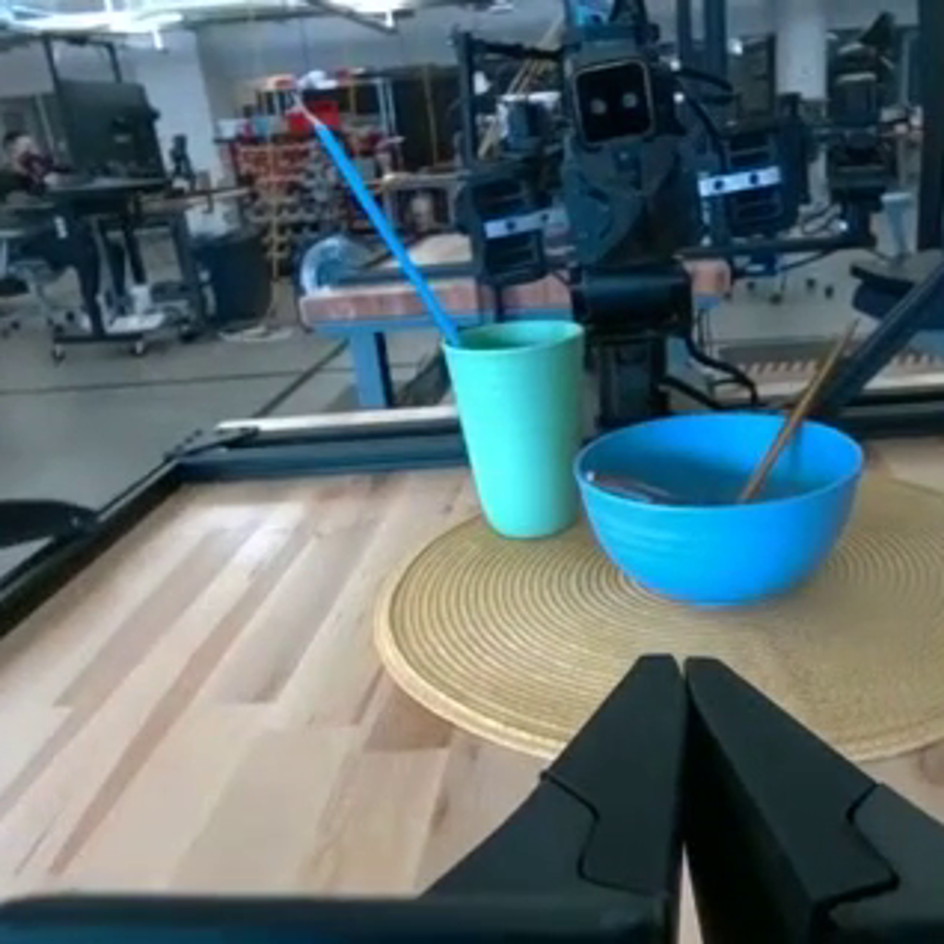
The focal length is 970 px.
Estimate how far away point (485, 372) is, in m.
0.559
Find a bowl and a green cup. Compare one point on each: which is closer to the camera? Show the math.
Bowl: at (713, 550), depth ~ 46.9 cm
Green cup: at (518, 357), depth ~ 55.4 cm
Depths: 46.9 < 55.4
Closer: bowl
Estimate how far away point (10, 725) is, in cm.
45.5
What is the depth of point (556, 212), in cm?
56.0
